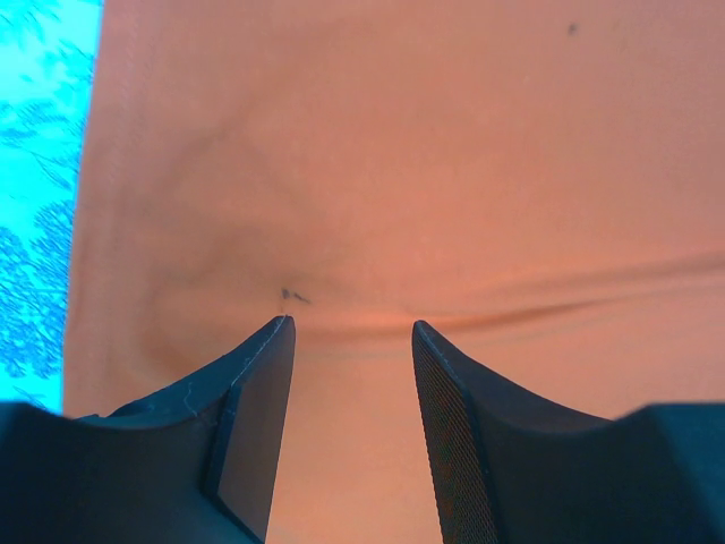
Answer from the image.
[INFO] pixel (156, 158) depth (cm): 18.4
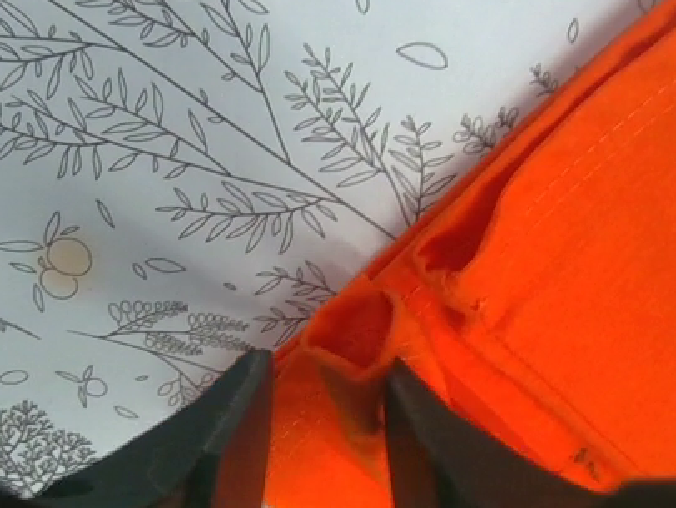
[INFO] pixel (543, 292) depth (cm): 16.5
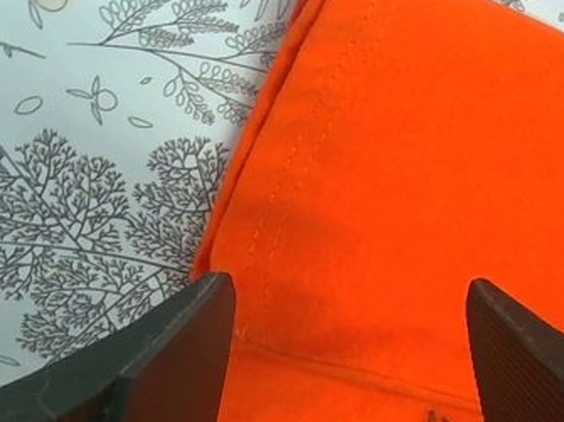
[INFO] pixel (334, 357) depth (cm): 21.3
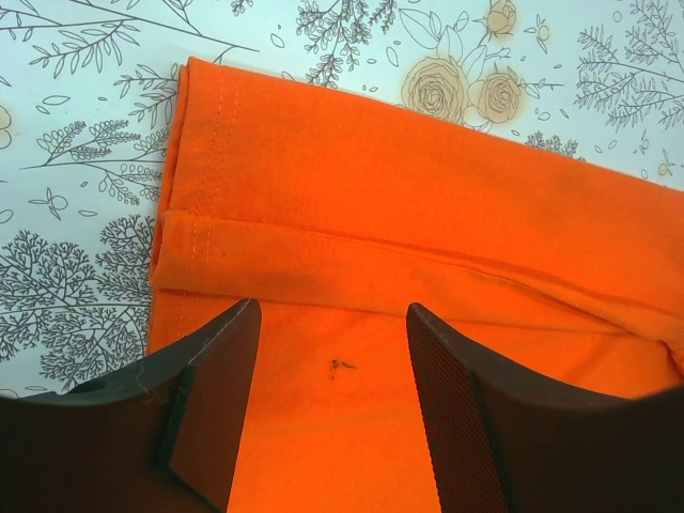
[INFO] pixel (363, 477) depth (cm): 24.8
